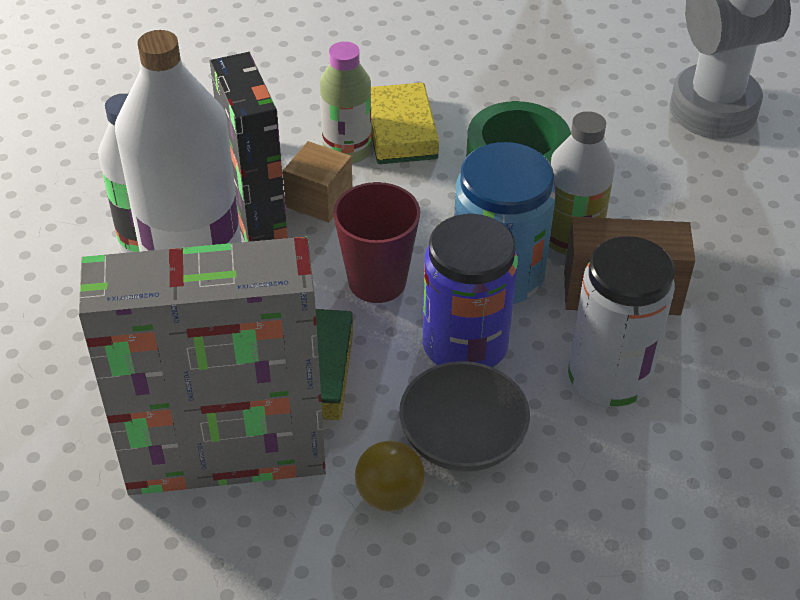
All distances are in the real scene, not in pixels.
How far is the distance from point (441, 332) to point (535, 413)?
0.109 m

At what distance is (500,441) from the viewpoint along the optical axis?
42.39 inches

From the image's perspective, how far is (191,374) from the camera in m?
0.940

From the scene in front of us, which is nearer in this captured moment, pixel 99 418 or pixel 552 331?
pixel 99 418

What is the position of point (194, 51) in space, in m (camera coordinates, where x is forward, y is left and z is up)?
(1.447, 0.235, 0.284)

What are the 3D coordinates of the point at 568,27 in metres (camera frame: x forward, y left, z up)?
(1.483, -0.197, 0.319)

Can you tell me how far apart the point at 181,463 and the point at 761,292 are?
1.862ft

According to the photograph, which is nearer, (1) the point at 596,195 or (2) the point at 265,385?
(2) the point at 265,385

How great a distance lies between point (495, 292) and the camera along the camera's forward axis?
41.48 inches

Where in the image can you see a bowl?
(464, 416)

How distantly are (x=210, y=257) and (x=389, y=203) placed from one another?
0.297m

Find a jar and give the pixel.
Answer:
[621,320]

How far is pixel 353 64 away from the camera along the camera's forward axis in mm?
1242

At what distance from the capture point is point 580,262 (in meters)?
1.138

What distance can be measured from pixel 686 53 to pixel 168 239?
70.1 centimetres

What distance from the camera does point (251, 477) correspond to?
1.048 m

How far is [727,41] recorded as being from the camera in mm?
1258

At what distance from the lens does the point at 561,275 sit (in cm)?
121.6
